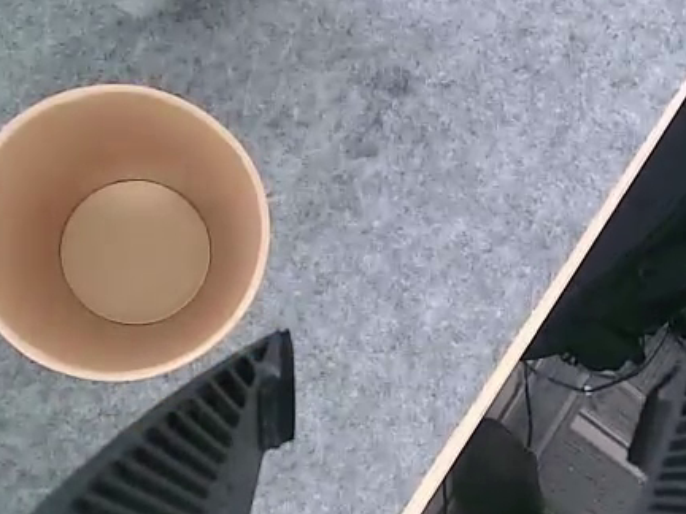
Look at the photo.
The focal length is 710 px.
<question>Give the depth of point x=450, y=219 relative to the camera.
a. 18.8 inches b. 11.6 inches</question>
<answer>b</answer>
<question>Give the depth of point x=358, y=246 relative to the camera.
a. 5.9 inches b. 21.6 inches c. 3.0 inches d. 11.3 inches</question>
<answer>d</answer>
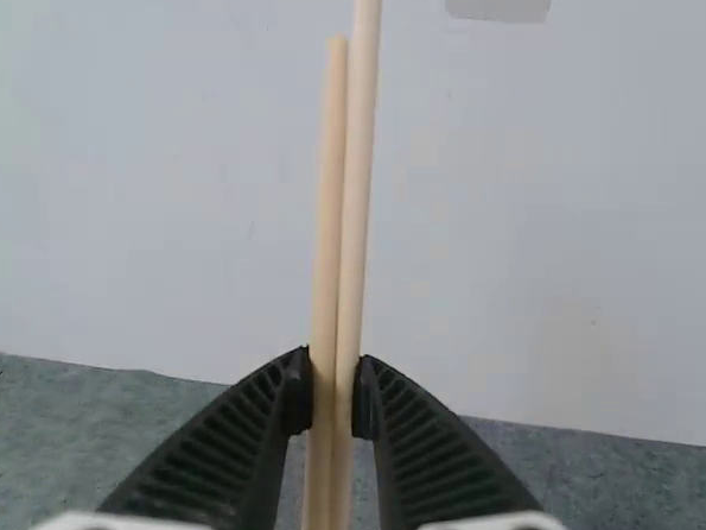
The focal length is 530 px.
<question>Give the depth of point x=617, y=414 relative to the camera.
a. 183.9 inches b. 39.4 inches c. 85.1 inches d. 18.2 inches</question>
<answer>d</answer>
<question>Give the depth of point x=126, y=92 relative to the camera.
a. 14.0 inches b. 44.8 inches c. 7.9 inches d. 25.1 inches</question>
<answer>a</answer>
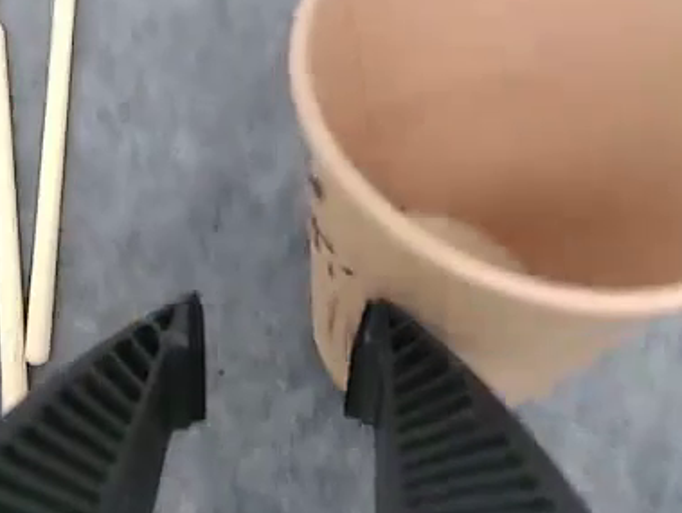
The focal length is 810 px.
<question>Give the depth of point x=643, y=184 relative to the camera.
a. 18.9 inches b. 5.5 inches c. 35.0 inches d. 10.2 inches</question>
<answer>b</answer>
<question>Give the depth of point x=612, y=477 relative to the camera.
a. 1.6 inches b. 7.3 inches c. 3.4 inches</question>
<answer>b</answer>
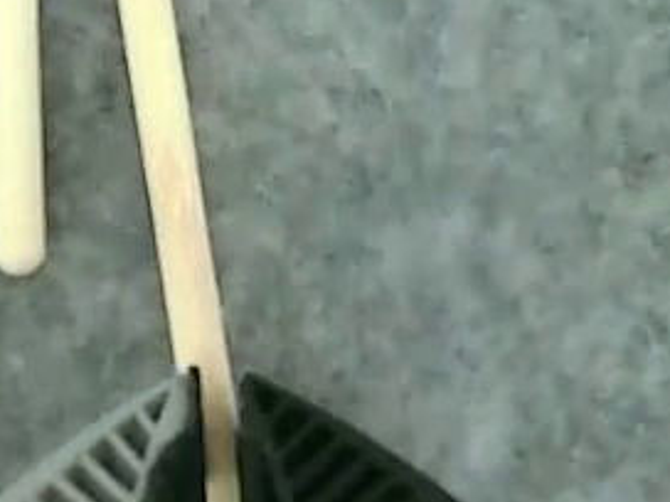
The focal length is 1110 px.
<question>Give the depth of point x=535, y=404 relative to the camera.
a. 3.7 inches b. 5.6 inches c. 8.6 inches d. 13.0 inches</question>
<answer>b</answer>
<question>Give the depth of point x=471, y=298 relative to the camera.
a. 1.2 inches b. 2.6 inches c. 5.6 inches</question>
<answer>c</answer>
